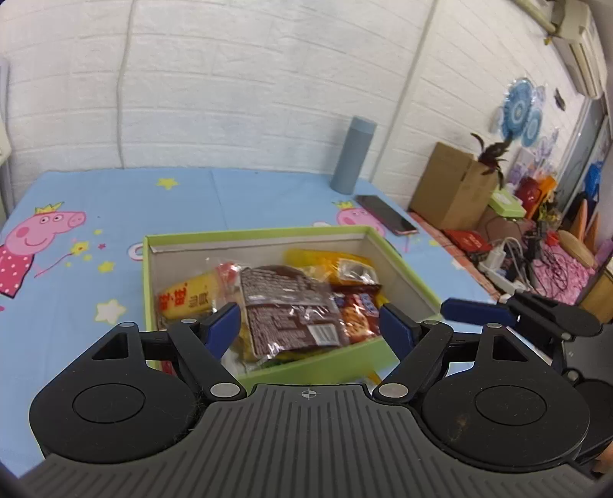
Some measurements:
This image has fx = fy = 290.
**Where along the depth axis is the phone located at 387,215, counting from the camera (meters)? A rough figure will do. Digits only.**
0.64

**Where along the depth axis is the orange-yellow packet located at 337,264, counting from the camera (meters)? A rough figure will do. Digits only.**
0.31

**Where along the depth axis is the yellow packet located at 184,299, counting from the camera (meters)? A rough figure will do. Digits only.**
0.26

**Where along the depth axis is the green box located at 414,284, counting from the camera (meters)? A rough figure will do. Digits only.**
0.31

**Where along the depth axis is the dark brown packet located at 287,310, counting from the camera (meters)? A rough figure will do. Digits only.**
0.23

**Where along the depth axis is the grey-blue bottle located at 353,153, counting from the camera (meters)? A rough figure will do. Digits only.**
0.63

